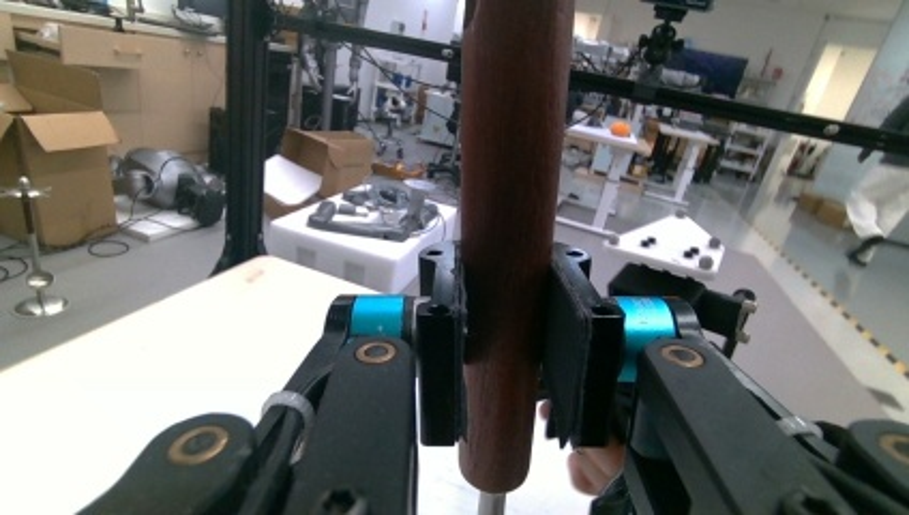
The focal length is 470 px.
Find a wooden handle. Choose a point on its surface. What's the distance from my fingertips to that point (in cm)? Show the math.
Where the fingertips would meet: at (494, 288), depth ≈ 11.4 cm
Wooden handle: at (515, 31), depth ≈ 7.8 cm
Ahead = object depth - fingertip depth = 7.8 - 11.4 = -3.6 cm
Right of the fingertips ≈ 0.1 cm
Down from the fingertips ≈ -4.6 cm
Distance = √(ahead² + right² + down²) = √((-3.6)² + 0.1² + (-4.6)²) = 5.8 cm
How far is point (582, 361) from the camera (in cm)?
7.8
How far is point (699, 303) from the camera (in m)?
0.212
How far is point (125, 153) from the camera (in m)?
2.440
